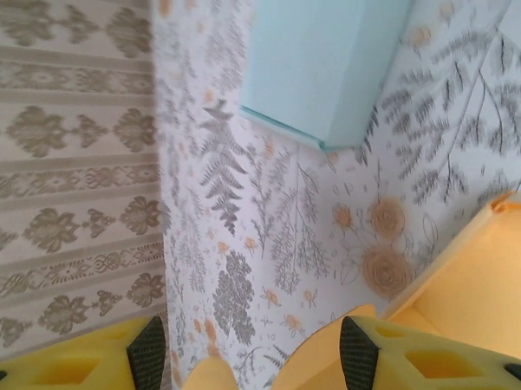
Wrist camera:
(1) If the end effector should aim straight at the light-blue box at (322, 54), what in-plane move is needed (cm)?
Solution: right: 4.6 cm, then up: 6.7 cm
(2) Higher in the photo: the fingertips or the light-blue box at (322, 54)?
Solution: the light-blue box at (322, 54)
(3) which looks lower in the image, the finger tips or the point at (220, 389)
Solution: the point at (220, 389)
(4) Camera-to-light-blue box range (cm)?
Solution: 21.7 cm
